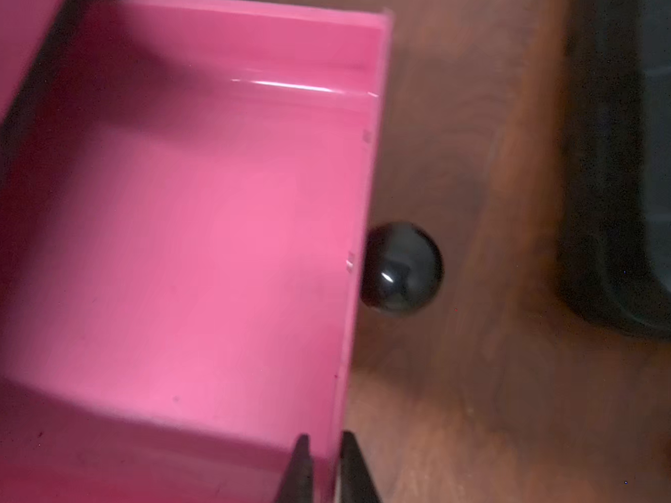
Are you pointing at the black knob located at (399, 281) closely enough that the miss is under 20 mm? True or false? false
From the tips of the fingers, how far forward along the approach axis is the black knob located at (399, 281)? It's 44 mm.
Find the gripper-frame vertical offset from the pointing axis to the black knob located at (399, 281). It's 27 mm up in the gripper's frame.
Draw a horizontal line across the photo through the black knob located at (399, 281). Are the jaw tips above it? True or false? False.
